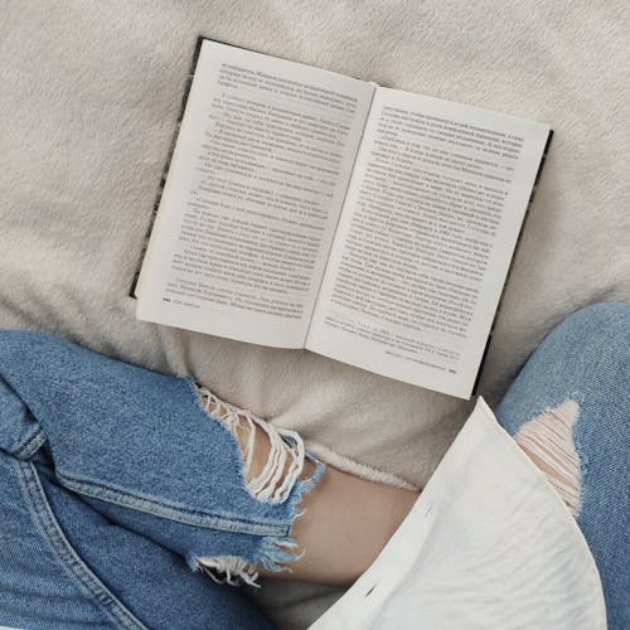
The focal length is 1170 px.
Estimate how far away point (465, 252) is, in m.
0.83
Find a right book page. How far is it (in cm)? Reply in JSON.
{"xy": [425, 240], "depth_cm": 83.8}
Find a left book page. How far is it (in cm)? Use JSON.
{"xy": [252, 197], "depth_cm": 83.7}
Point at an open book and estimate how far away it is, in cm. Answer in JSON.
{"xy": [339, 217], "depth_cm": 85.2}
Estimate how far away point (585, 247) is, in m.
0.84
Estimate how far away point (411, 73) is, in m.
0.84
